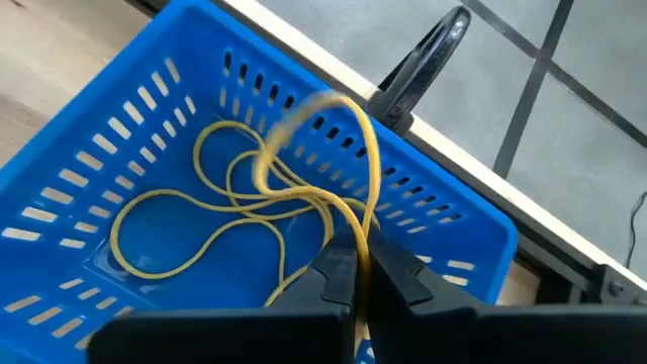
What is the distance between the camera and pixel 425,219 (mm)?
154 millimetres
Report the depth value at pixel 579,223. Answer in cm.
136.5 centimetres
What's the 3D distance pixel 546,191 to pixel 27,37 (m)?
1.585 metres
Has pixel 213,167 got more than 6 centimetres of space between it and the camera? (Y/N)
Y
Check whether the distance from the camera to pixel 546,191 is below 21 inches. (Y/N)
N
